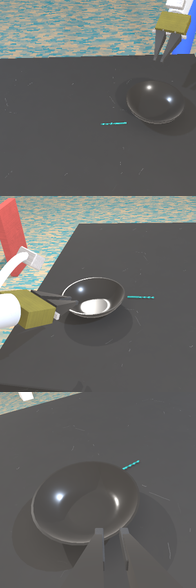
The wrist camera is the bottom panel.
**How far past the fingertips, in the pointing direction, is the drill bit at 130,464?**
0.21 meters

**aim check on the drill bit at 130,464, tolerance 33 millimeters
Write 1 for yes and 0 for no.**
0

